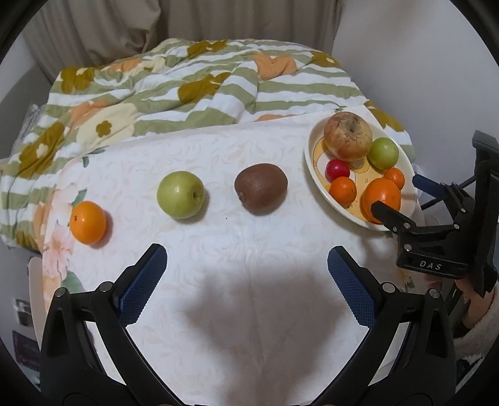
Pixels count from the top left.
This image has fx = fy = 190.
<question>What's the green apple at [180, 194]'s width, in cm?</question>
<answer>approximately 5.4cm</answer>
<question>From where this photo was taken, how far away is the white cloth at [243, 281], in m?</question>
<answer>approximately 0.192m</answer>
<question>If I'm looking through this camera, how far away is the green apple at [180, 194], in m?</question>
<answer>approximately 0.190m</answer>
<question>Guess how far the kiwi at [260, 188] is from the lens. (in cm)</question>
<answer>approximately 20.5cm</answer>
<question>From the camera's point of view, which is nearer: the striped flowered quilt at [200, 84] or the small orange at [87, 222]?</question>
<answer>the small orange</answer>
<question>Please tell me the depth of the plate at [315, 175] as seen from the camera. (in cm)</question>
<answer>approximately 21.6cm</answer>
